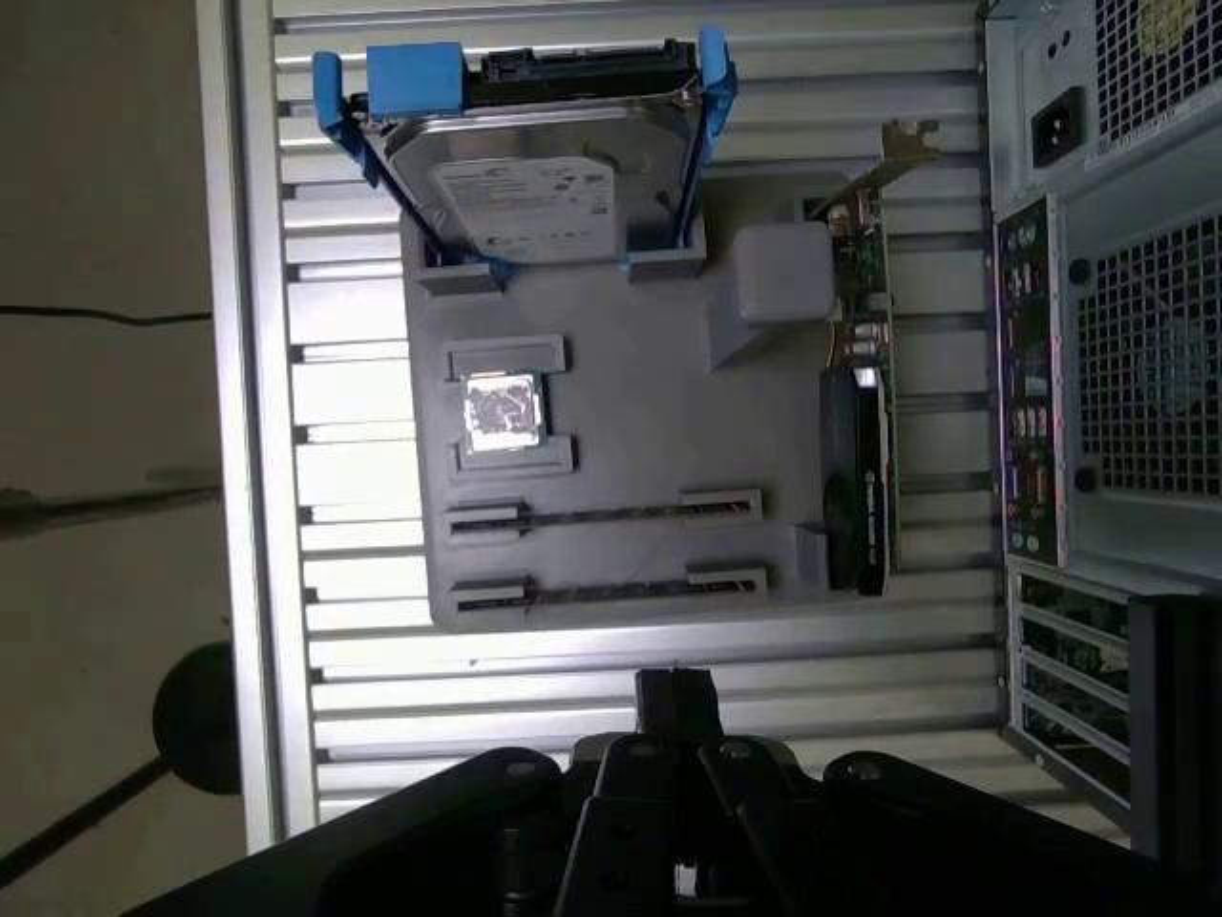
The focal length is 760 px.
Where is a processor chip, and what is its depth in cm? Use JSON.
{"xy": [503, 405], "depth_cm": 34.8}
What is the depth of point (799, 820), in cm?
9.2
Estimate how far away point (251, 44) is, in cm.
36.3
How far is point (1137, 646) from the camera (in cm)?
24.3
